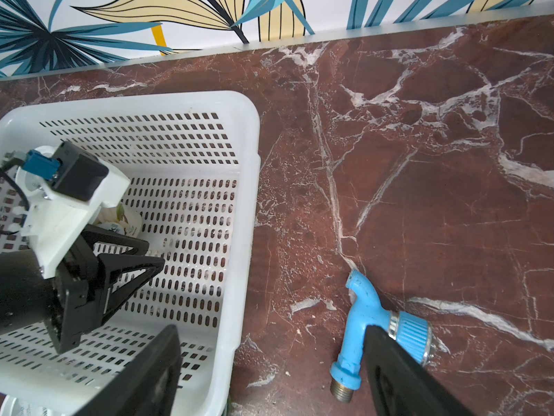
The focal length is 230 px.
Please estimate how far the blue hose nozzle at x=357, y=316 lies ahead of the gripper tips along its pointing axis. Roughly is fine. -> Approx. 0.09 metres.
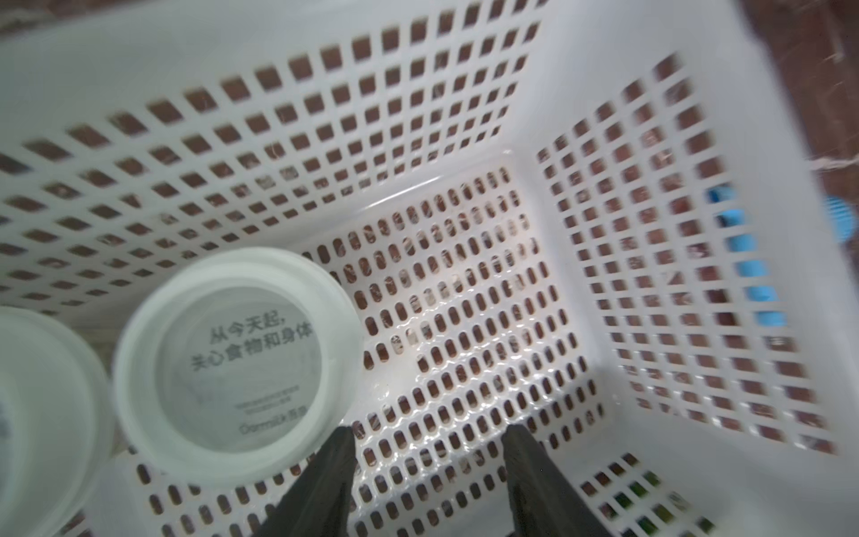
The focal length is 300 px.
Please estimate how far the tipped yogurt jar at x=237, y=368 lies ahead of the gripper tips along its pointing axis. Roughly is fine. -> Approx. 0.01 metres.
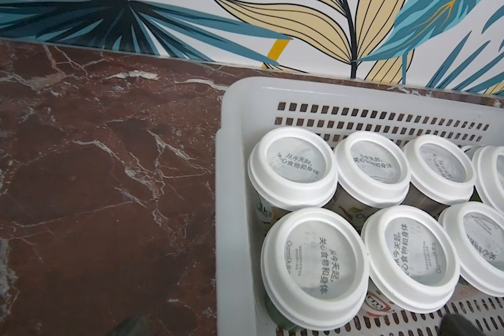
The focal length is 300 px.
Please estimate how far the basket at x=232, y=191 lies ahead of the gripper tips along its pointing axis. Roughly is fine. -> Approx. 0.09 metres.
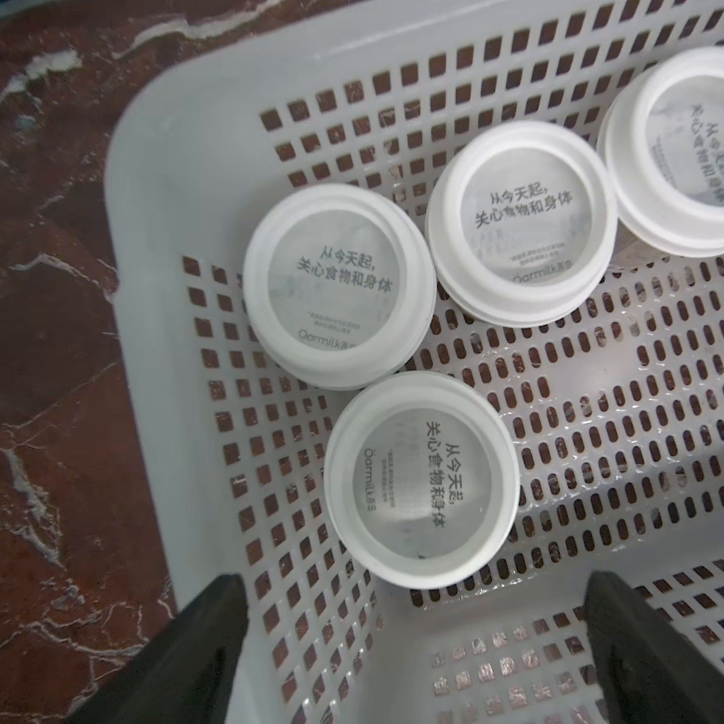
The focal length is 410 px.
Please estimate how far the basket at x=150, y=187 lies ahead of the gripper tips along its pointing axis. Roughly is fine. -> Approx. 0.08 metres.
